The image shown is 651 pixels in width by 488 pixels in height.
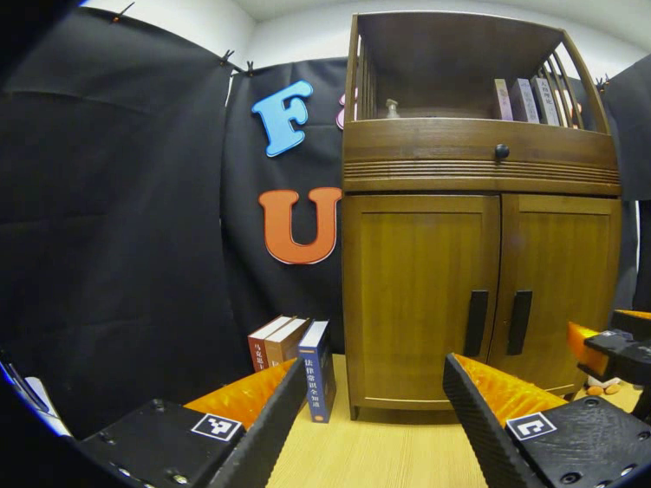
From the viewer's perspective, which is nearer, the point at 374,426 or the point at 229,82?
the point at 374,426

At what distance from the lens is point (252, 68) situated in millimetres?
1028

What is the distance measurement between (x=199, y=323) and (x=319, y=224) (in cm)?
60.3

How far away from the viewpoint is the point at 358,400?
527mm

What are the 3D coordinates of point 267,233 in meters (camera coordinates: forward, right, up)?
(1.026, -0.219, 0.043)

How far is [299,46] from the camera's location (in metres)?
0.998

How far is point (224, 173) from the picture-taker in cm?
102.3

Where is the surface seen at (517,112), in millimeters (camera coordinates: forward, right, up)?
(531, 494, 410)

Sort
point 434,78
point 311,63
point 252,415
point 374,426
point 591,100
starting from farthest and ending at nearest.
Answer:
point 311,63 → point 434,78 → point 374,426 → point 591,100 → point 252,415

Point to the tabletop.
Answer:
[386, 478]

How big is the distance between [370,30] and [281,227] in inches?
31.08

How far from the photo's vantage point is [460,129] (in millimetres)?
401

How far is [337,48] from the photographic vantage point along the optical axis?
94.7cm

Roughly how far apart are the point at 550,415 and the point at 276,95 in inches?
48.24

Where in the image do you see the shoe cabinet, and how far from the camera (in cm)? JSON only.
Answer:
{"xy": [481, 210], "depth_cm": 40.0}

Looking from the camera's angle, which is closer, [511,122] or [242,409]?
[242,409]

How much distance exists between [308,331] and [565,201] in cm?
61.3

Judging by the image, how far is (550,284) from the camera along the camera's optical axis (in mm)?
371

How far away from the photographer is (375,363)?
0.499m
